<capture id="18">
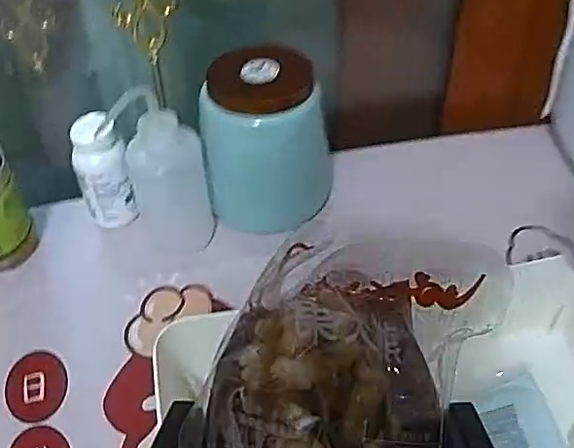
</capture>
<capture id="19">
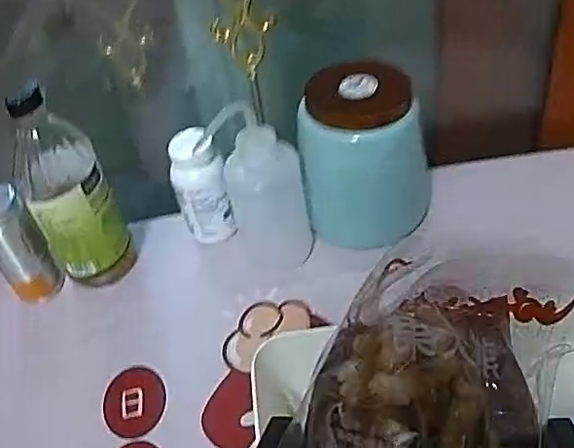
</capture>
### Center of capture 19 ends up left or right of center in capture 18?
Left

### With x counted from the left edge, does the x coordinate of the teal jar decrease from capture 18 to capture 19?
No

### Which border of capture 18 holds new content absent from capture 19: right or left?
Right

